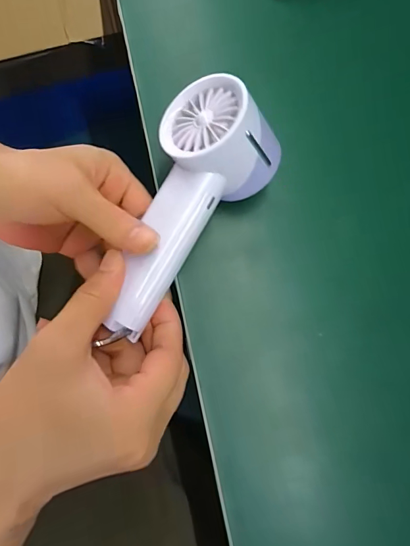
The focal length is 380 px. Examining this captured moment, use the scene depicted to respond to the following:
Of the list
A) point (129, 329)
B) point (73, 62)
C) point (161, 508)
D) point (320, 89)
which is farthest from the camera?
point (320, 89)

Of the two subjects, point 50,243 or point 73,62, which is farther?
point 73,62

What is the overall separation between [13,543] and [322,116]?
22.65 inches

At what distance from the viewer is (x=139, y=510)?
407mm

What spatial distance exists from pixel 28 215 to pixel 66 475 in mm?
148

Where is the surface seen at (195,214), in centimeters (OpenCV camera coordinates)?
(-0.7, -4.0, 23.2)

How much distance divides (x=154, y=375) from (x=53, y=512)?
12.20 inches

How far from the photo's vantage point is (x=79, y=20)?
1.626ft

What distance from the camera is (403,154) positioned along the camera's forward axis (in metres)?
0.542

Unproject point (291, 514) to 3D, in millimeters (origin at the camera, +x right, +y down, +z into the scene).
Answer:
(89, 252, 469)

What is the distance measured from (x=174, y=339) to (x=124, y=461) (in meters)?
0.068

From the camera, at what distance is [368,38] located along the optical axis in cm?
48.3

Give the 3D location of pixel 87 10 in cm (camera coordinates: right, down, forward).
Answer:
(-17.4, -39.1, 49.3)

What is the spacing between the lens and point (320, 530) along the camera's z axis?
0.457m

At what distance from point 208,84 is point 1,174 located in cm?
14.5

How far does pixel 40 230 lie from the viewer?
26.8 cm

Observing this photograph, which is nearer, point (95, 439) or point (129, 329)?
point (95, 439)

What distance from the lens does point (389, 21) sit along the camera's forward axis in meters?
0.461

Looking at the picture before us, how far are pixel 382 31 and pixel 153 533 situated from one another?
0.623 metres

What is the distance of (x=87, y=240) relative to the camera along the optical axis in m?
0.282

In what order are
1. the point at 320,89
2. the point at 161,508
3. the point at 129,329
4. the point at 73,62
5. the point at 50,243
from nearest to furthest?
the point at 129,329, the point at 50,243, the point at 161,508, the point at 73,62, the point at 320,89

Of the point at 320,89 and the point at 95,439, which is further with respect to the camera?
the point at 320,89

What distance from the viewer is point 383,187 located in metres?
0.564
